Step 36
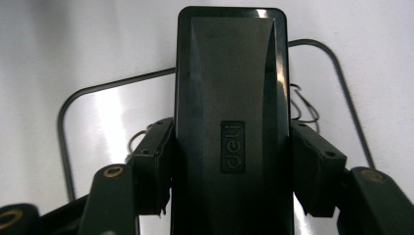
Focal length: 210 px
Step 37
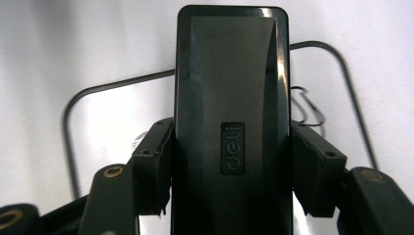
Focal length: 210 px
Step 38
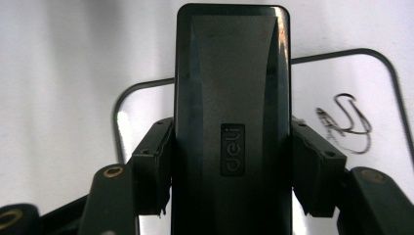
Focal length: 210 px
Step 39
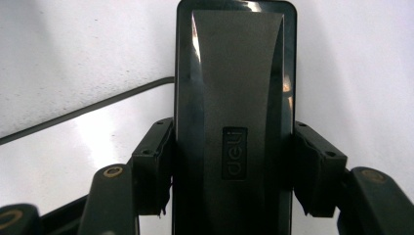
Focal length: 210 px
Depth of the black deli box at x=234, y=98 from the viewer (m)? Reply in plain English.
About 0.077 m from the camera.
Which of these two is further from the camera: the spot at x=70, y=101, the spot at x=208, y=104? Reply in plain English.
The more distant is the spot at x=70, y=101.
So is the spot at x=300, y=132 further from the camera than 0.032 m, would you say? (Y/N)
Y
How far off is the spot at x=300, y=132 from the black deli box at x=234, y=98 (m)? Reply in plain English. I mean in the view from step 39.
0.027 m or so.
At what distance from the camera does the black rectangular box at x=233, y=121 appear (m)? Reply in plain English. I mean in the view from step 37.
Estimated at 0.079 m.
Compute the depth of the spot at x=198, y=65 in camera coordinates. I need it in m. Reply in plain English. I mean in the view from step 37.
I'd say 0.081 m.
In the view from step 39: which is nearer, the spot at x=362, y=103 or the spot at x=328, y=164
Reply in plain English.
The nearer one is the spot at x=328, y=164.
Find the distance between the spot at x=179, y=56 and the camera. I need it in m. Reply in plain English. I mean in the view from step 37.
It's roughly 0.081 m from the lens.
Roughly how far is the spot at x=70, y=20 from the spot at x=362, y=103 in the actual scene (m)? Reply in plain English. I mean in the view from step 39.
About 0.174 m, straight-line.
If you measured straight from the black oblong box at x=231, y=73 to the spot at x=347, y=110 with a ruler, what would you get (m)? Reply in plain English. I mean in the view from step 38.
Around 0.085 m, point to point.
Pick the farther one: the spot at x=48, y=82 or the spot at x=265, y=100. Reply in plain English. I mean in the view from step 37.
That's the spot at x=48, y=82.
